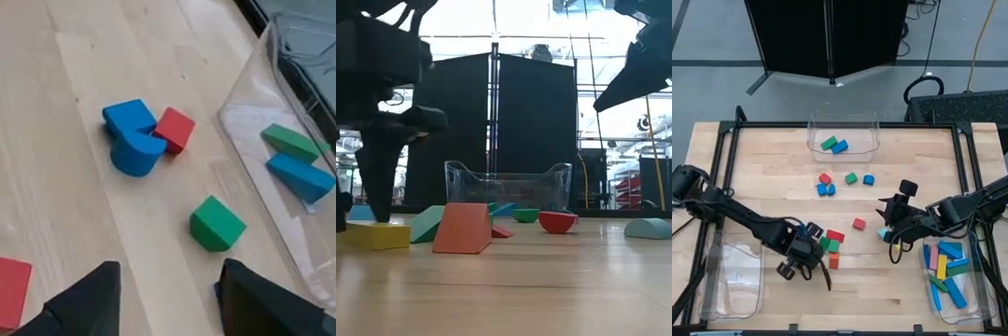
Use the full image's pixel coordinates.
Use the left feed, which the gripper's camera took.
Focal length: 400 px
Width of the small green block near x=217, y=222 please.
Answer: 1.5 inches
